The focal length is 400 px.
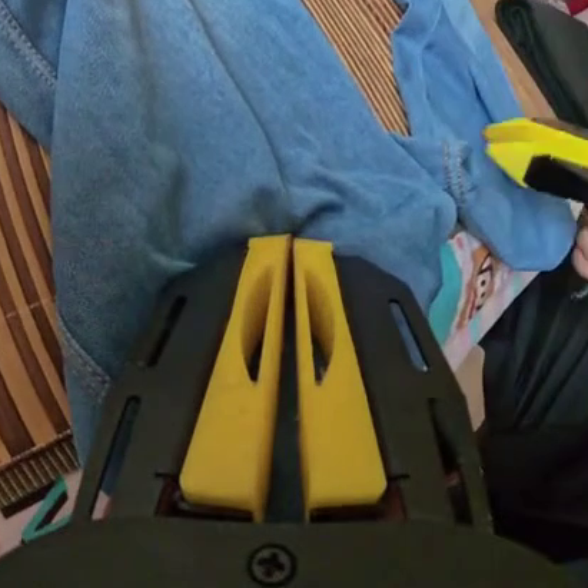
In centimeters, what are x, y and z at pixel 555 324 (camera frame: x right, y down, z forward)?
(33.1, 4.4, 45.0)

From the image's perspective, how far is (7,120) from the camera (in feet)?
0.443

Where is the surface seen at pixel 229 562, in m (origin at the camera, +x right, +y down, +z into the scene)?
(-0.009, 0.038, 0.050)

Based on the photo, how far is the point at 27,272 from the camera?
133 millimetres

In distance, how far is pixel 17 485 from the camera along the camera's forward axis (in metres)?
0.113

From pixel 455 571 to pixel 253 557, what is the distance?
2.9cm

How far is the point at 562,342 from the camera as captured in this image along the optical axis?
1.443ft

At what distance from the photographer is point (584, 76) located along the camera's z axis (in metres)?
0.563

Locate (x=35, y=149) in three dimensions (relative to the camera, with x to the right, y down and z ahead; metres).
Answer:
(-0.109, -0.058, 0.140)

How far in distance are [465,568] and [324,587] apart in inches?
0.81

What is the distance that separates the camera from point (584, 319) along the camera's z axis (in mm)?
439

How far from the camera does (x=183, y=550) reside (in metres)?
0.051

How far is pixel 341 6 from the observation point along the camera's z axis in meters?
0.278

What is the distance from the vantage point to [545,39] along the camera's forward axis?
0.504 metres
